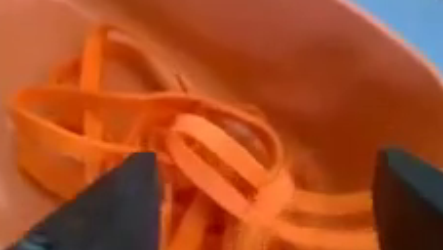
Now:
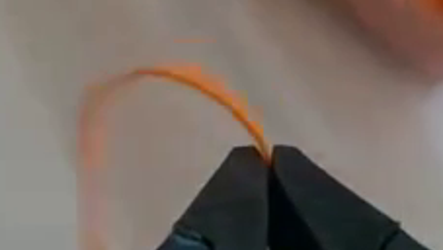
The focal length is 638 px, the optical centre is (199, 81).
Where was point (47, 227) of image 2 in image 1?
out of view
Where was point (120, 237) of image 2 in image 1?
out of view
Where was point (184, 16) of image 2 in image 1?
out of view
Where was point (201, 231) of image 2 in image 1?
on the gripper
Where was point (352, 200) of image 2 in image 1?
on the gripper
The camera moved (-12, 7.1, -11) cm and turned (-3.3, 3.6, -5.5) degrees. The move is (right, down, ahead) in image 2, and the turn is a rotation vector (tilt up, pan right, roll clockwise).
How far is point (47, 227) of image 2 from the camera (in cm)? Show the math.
Same point in image 1: out of view, so can't triangulate
Depth by eye ~ 19.5 cm
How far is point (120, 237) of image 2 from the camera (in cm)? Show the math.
Same point in image 1: out of view, so can't triangulate
Depth by eye ~ 20.2 cm
